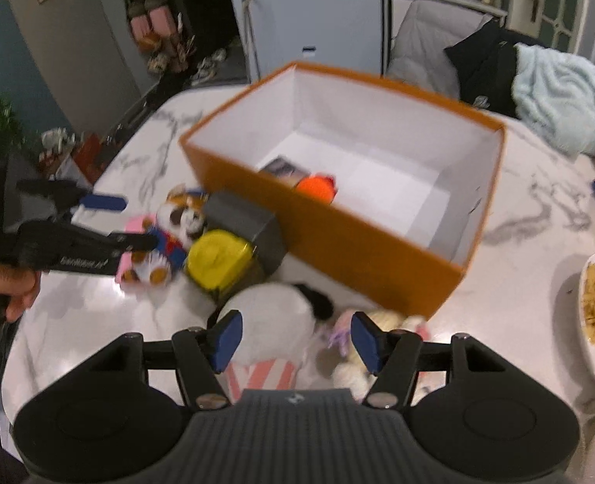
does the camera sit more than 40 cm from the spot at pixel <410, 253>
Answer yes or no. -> No
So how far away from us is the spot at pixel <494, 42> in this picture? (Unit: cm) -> About 48.9 cm
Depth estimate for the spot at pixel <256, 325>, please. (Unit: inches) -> About 8.2 in
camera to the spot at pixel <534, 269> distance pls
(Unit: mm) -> About 267 mm
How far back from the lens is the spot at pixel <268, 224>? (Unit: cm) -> About 25.9 cm
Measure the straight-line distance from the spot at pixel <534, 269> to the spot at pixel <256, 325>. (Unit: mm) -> About 327 mm
